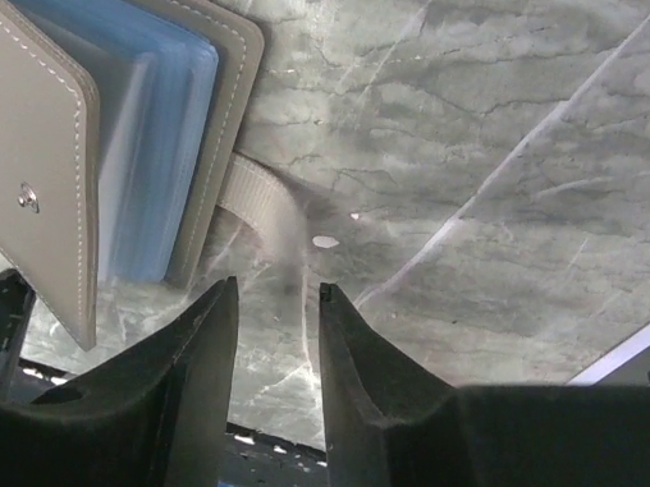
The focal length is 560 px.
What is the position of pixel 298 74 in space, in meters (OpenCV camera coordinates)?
(-0.007, -0.044, 0.142)

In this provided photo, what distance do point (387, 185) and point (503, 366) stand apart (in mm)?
84

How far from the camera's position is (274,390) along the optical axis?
0.246 meters

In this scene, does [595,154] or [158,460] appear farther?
[595,154]

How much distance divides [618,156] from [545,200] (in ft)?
0.067

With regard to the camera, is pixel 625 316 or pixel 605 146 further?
pixel 625 316

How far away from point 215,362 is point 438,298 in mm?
92

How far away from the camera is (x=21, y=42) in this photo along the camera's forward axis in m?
0.103

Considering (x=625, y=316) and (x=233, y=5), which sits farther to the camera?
(x=625, y=316)

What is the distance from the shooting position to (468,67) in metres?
0.131

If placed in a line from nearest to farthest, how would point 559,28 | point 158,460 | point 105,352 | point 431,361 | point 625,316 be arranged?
point 158,460, point 559,28, point 625,316, point 431,361, point 105,352

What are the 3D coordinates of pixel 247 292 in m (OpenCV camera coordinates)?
(-0.029, 0.018, 0.205)

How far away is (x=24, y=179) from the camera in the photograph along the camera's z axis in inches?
5.17

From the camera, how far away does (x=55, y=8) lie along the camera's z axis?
11.9cm

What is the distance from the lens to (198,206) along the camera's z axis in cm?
17.4

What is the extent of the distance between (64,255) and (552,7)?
128mm

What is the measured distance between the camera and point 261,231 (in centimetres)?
18.3

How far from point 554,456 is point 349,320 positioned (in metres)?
0.080

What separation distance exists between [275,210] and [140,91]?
63 mm

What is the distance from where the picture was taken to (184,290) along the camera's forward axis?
213 millimetres

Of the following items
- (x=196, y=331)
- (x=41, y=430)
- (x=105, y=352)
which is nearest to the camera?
(x=41, y=430)

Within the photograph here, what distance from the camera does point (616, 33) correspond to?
0.120 meters

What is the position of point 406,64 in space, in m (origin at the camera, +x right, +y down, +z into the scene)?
(0.020, -0.044, 0.134)
